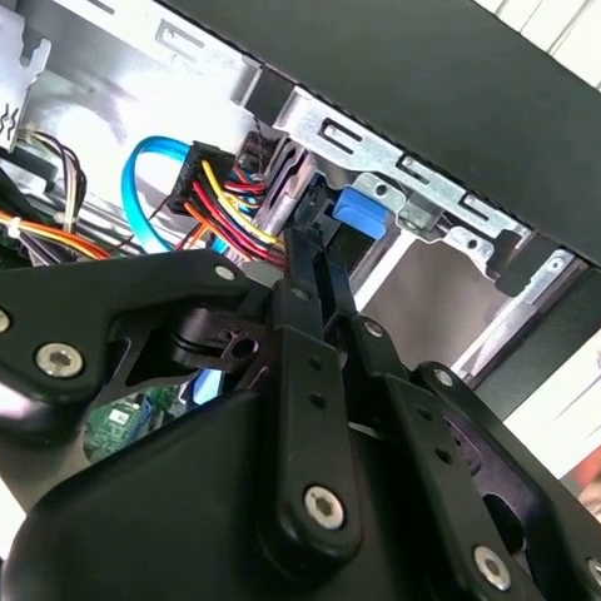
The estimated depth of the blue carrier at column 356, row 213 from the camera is 15 centimetres.
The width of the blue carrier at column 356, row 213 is 1 centimetre.
